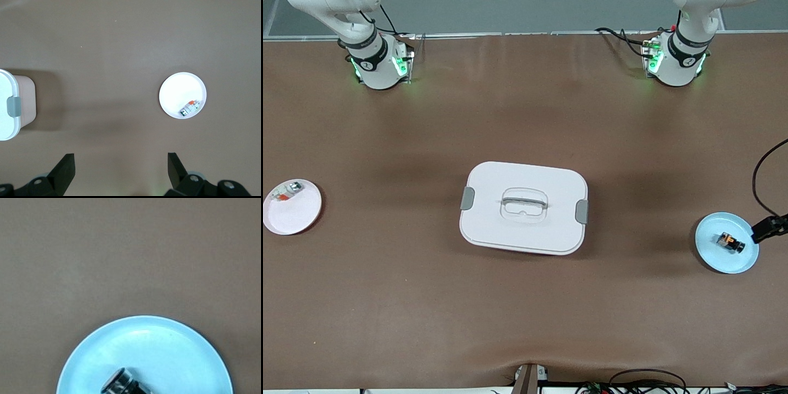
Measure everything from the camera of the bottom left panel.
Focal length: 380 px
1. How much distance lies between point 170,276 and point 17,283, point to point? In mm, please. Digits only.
169
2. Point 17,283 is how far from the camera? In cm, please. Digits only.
44.3
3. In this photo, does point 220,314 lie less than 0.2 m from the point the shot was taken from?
Nope.
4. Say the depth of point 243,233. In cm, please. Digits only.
40.9
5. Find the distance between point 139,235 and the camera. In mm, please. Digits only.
426
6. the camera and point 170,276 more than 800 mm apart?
Nope.
